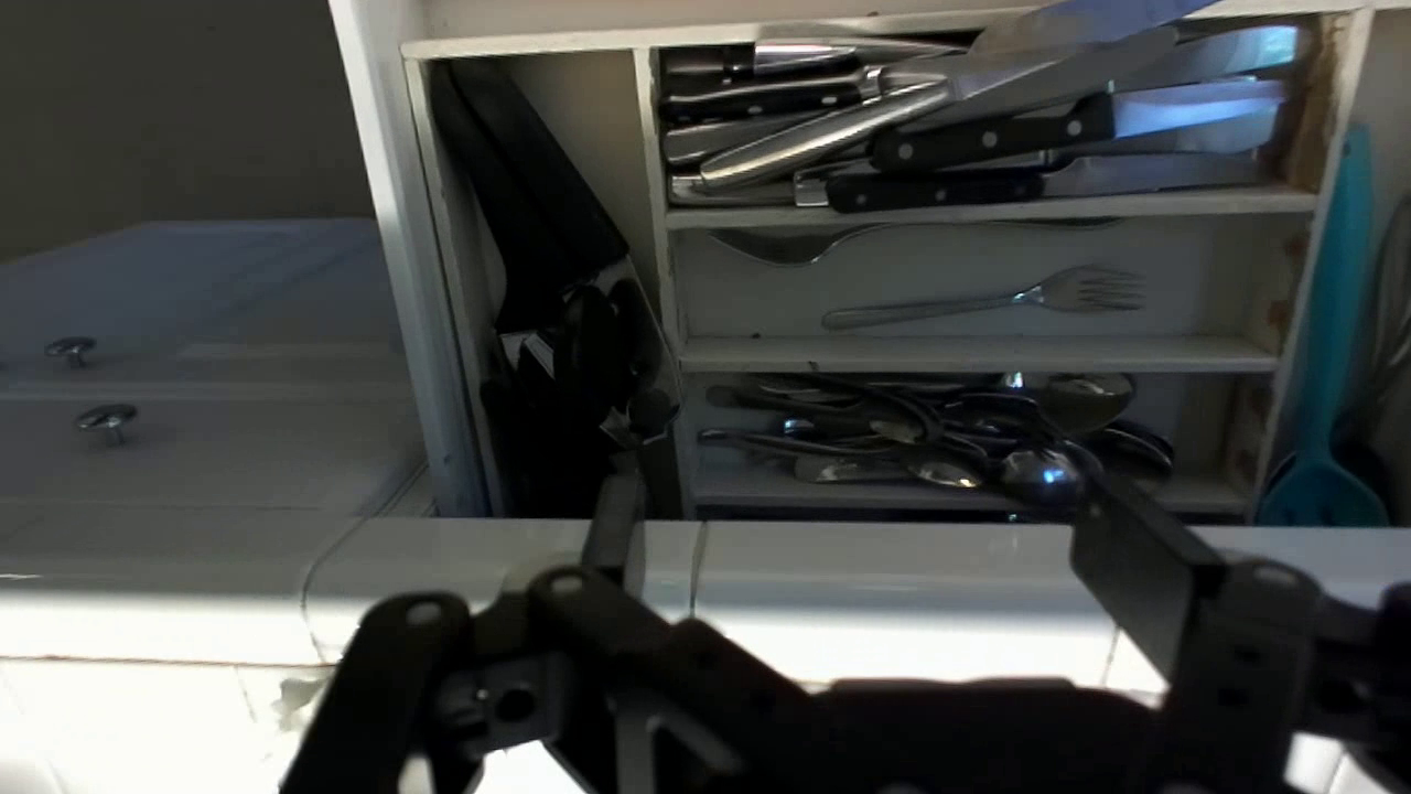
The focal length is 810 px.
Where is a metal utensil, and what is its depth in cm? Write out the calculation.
Position in the image: (786, 150)
Opposite edges: (705, 181), (1019, 54)
Apparent size = √((1019 − 705)² + (181 − 54)²) = 339 px
True size ≈ 15.8 cm
Depth = focal length × true size ÷ apparent size = 810 × 15.8 ÷ 339 = 37.8 cm
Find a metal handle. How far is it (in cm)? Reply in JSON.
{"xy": [105, 417], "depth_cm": 47.7}
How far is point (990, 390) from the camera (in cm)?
42.7
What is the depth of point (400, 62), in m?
0.386
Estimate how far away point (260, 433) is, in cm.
47.8
